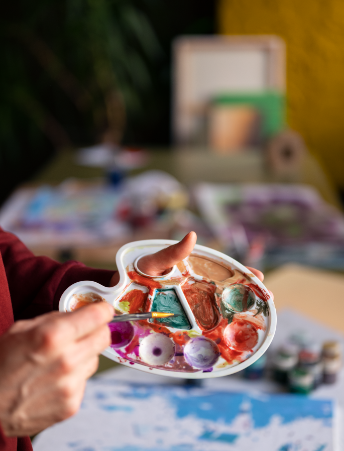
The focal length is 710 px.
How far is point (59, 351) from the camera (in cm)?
62.9
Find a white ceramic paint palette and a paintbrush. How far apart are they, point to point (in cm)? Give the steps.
White ceramic paint palette: pixel (199, 306), depth: about 76.1 cm
Paintbrush: pixel (141, 316), depth: about 70.8 cm
Gap across the image: about 6.0 cm
Depth gap = 76.1 - 70.8 = 5.3 cm
Straight-line distance = sqrt(gap across the image^2 + depth gap^2) = sqrt(6.0^2 + 5.3^2) = 8.0 cm
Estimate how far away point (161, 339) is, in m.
0.735
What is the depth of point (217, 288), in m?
0.766
